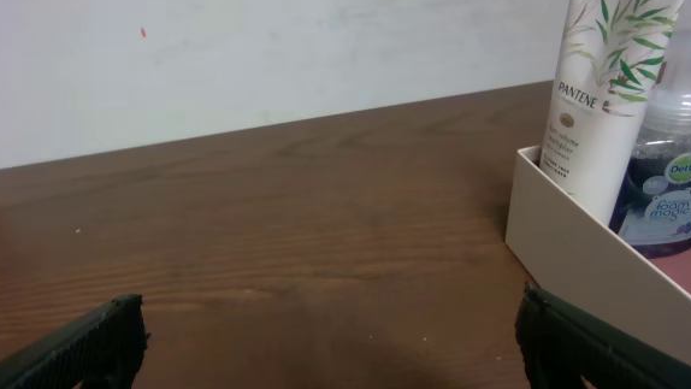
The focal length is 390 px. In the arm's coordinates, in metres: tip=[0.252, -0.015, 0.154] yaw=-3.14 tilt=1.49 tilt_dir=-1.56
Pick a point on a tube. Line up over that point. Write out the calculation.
Tube: at (597, 76)
Where the gripper would land: below the image
Error right in the image ≈ 0.155 m
Error up in the image ≈ 0.152 m
Image right, in the arm's axes = (cos(yaw), sin(yaw)) = (cos(-3.14), sin(-3.14)) = (-1.000, -0.002)
Image up, in the arm's axes = (-sin(yaw), cos(yaw)) = (0.002, -1.000)
Move = error right · image right + error up · image up = 0.155 · (-1.000, -0.002) + 0.152 · (0.002, -1.000) = (-0.155, -0.152) m
Target = tip + move = (0.252, -0.015) + (-0.155, -0.152) = (0.097, -0.167) m
Length of the move = √((-0.155)² + (-0.152)²) = 0.217 m
Lined up to begin with (within 0.02 m)? 0.217 ≥ 0.02, so no
